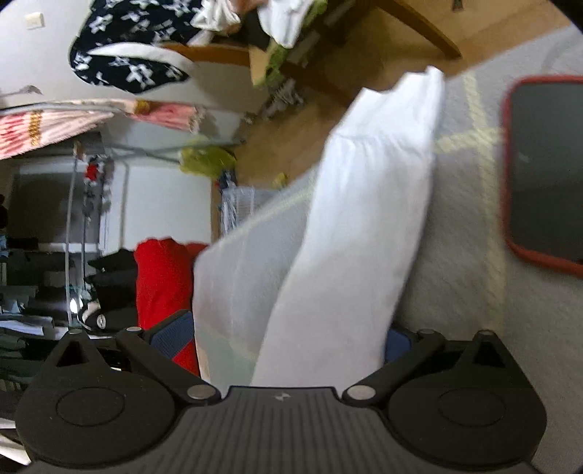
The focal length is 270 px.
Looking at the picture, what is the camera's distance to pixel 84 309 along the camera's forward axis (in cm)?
127.6

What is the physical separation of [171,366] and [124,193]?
96.36 inches

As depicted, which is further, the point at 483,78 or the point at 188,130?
the point at 188,130

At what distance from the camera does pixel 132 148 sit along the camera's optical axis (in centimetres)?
172.2

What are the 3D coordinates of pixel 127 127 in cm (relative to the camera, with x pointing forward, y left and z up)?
(143.7, 103.1, 80.9)

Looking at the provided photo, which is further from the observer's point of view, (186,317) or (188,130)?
(188,130)

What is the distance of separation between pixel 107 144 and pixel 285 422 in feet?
7.21

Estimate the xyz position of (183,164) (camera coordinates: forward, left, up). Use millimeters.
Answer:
(1812, 732, 619)

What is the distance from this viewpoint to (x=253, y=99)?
49.26 inches

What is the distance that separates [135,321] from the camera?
123.3cm

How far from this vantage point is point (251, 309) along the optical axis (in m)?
0.26

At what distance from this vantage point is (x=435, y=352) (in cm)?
7.5

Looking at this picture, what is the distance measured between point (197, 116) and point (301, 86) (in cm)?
69.4

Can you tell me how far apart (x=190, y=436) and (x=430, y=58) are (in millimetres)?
813

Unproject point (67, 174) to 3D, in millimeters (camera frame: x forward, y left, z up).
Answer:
(1860, 2022, 707)

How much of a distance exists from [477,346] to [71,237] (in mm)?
2569

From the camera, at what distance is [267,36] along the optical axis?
0.42 m

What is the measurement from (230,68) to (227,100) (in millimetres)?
254

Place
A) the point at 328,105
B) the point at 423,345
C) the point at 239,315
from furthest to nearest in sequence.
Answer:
the point at 328,105 > the point at 239,315 > the point at 423,345

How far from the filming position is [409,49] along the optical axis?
549mm

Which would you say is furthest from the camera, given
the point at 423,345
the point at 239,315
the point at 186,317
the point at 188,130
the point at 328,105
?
the point at 188,130

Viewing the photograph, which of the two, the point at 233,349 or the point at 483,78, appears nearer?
the point at 483,78

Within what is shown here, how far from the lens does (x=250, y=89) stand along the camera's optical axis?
115.2cm
